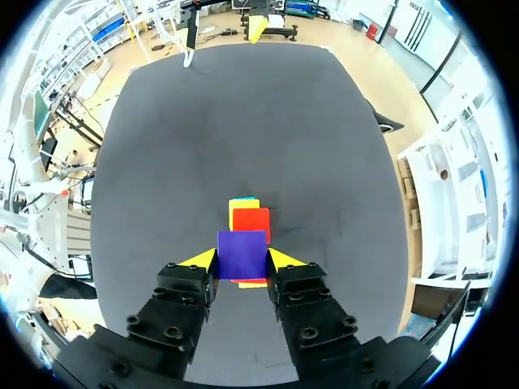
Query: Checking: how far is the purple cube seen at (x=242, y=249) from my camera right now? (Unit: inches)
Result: 4.5 in
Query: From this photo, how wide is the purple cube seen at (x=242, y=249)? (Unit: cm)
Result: 3.4 cm
